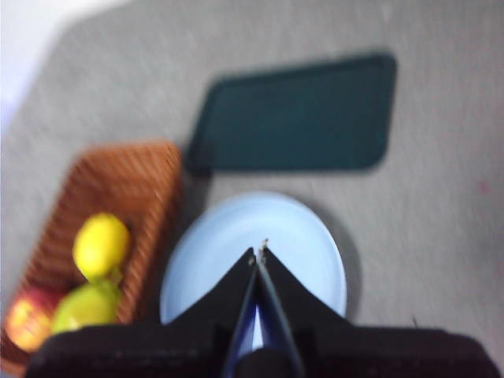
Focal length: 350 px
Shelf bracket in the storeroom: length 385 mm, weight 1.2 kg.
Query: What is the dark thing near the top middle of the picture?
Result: It is a dark green, flat, rectangular tray or board with rounded corners.
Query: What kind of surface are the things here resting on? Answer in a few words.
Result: A plain grey surface
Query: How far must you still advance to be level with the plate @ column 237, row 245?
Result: 24.7 centimetres
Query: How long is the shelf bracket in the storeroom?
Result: The shelf bracket in the storeroom is 385 mm long.
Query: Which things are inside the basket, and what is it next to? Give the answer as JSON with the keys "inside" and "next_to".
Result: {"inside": ["yellow fruit", "green fruit", "red fruit"], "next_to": "plate"}
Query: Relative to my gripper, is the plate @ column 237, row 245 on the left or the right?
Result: left
